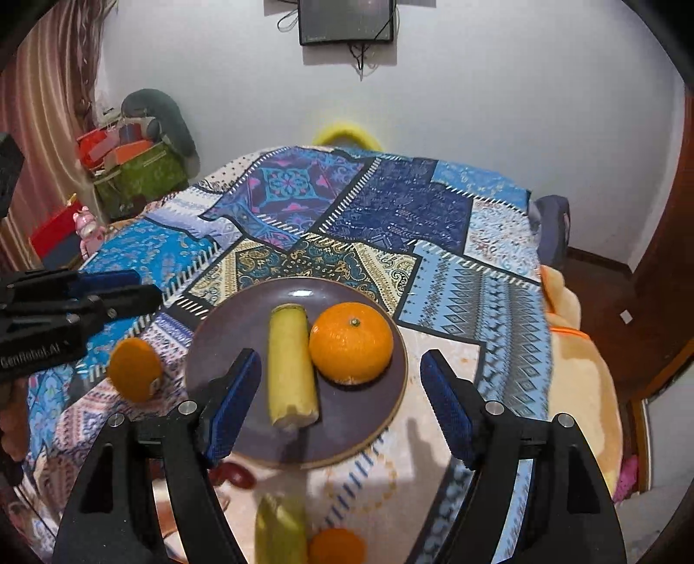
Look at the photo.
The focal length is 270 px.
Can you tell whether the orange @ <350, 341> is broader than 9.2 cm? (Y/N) N
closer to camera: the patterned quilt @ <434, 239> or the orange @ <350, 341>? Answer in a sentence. The orange sits closer.
